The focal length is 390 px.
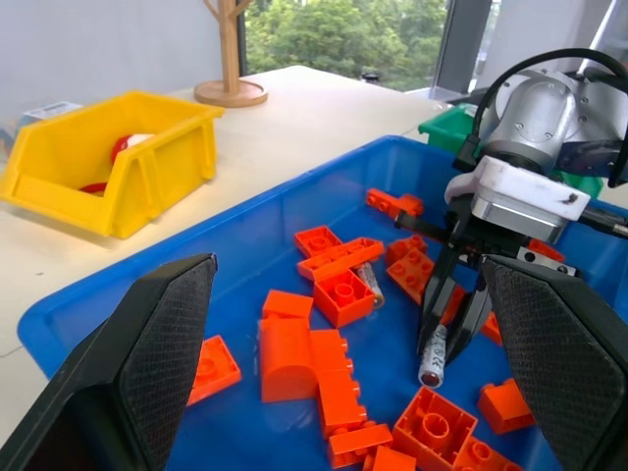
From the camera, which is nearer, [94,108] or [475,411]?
[475,411]

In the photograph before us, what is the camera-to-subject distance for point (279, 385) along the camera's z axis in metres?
0.201

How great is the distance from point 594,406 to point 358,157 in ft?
1.008

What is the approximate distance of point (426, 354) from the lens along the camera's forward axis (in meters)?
0.223

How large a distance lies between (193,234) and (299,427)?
4.93 inches

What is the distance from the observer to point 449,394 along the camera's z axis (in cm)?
21.7

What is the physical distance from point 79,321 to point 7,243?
0.592 ft

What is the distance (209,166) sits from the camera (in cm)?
39.5

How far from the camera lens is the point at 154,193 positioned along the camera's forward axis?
13.22 inches

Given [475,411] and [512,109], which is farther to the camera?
[512,109]

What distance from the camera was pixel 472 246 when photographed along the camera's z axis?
0.237 m

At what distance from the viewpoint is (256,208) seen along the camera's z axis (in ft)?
0.877

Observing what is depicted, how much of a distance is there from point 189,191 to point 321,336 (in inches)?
9.23

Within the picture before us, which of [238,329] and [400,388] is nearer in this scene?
[400,388]

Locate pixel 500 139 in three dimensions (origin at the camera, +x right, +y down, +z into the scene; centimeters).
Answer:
(11.4, -6.3, 23.8)

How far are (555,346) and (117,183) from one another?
0.301 meters

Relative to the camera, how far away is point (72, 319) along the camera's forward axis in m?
0.190

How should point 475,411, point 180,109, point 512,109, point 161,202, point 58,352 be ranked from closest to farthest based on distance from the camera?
point 58,352, point 475,411, point 512,109, point 161,202, point 180,109

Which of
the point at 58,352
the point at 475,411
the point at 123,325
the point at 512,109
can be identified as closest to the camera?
the point at 123,325

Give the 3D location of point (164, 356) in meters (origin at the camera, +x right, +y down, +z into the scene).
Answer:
(-0.027, 0.021, 0.069)

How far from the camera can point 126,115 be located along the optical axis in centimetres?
40.9

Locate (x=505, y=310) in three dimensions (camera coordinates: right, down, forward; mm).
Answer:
(44, 16, 89)

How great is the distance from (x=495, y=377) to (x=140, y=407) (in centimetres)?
22.0
